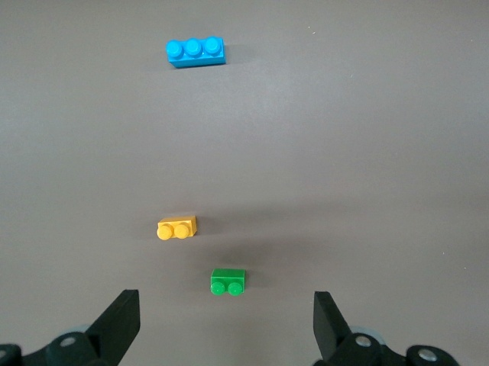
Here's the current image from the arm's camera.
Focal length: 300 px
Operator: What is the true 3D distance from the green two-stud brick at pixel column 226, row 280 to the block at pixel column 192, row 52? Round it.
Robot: Around 0.40m.
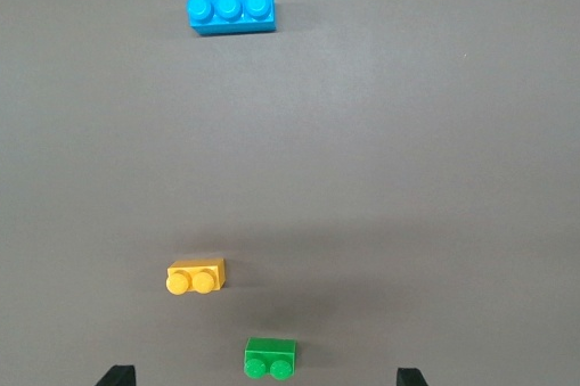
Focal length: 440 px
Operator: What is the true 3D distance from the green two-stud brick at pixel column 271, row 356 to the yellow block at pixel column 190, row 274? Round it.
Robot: Around 0.14m.
